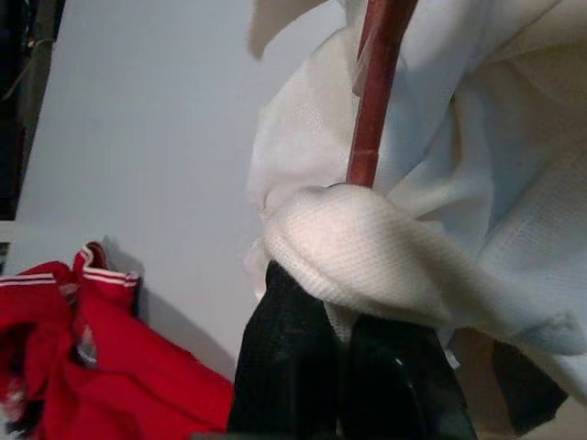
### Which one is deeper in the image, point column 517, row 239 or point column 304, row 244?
Point column 517, row 239

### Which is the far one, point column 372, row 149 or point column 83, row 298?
Point column 83, row 298

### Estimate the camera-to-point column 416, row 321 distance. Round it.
6 cm

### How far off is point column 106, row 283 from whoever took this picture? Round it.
33 cm

